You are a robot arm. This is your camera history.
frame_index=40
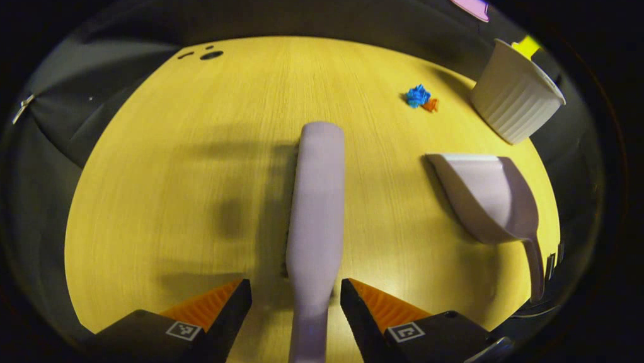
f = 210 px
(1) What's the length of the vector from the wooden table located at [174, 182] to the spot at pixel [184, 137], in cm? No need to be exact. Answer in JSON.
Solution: {"value_cm": 7}
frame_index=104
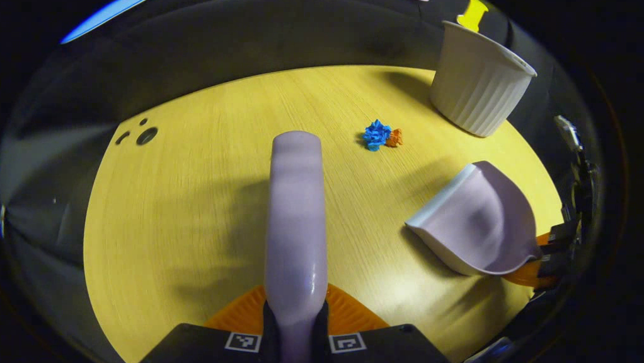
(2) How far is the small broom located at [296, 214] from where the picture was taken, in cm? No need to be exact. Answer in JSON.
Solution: {"value_cm": 12}
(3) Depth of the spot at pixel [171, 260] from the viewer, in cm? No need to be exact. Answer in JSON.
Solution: {"value_cm": 17}
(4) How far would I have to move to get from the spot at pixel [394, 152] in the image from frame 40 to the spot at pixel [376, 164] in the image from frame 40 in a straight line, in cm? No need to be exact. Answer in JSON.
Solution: {"value_cm": 4}
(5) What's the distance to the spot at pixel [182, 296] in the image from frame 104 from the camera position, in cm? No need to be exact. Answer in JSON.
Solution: {"value_cm": 15}
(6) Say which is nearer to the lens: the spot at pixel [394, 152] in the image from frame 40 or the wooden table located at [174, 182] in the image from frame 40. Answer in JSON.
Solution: {"value": "wooden table located at [174, 182] in the image from frame 40"}
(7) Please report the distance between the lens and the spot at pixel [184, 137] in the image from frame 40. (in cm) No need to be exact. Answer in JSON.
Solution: {"value_cm": 20}
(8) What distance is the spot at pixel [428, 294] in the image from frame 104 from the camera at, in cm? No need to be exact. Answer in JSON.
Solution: {"value_cm": 18}
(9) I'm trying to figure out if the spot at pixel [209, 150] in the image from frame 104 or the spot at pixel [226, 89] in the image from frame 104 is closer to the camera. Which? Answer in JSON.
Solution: {"value": "spot at pixel [209, 150] in the image from frame 104"}
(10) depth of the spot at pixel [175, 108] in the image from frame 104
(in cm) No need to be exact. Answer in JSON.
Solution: {"value_cm": 33}
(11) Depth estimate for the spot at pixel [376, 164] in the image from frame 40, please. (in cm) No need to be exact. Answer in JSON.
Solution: {"value_cm": 22}
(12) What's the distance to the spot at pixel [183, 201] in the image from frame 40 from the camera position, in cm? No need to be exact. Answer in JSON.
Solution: {"value_cm": 16}
